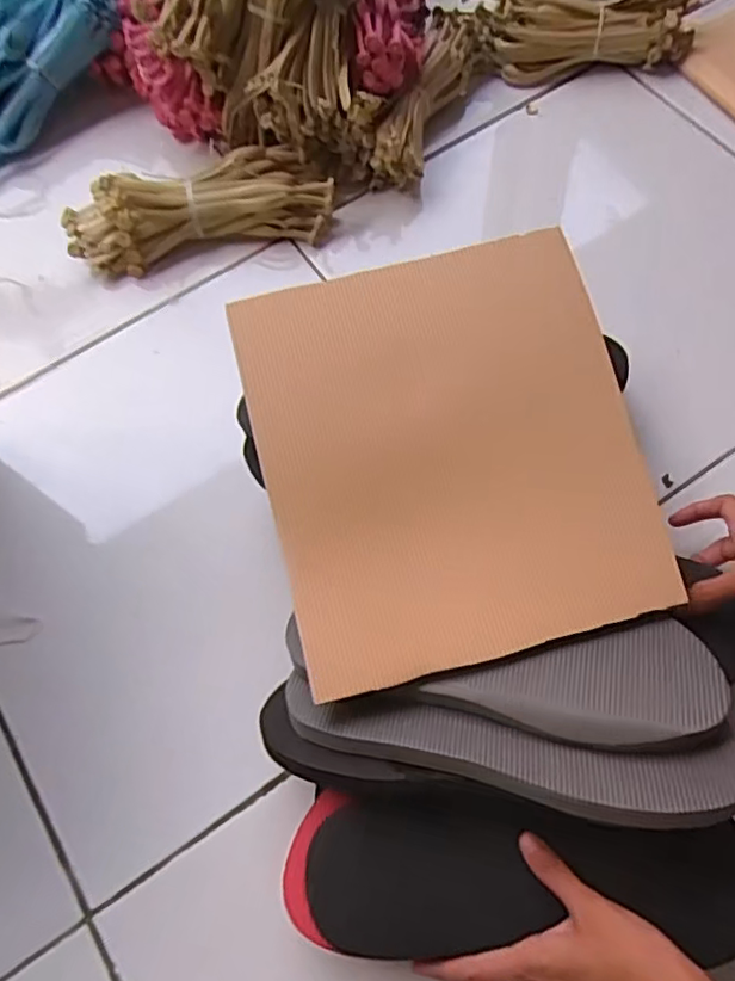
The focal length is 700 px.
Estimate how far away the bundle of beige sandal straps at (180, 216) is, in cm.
65.2
